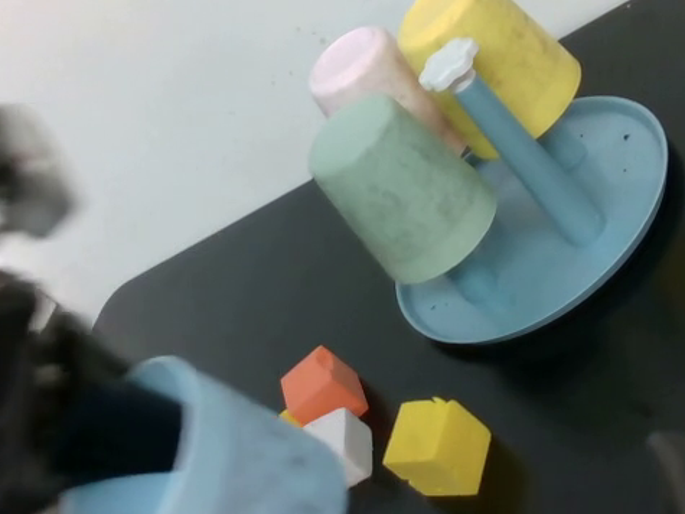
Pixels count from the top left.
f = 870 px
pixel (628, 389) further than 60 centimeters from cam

No.

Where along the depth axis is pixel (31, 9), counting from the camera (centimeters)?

Approx. 64.8 centimeters.

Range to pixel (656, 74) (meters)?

Approx. 0.490 meters.

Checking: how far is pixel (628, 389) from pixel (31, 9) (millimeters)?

Approx. 506 millimeters.

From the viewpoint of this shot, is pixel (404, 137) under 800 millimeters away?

Yes.

